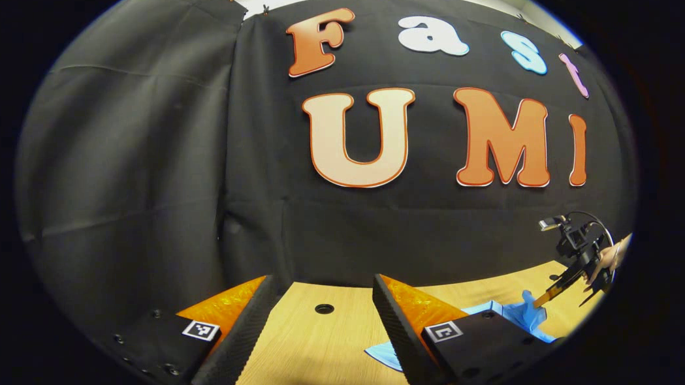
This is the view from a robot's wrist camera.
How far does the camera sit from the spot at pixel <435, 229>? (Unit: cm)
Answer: approx. 55.4 cm
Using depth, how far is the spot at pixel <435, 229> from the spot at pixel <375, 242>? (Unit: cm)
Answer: approx. 18.5 cm
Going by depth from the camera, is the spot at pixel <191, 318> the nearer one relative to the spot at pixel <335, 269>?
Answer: yes
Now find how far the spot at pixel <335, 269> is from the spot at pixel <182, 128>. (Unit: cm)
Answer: approx. 66.7 cm
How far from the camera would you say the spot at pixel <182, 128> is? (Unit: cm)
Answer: approx. 40.1 cm
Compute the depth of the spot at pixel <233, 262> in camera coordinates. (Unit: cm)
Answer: approx. 58.2 cm
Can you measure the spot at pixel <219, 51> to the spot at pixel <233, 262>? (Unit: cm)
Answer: approx. 81.5 cm
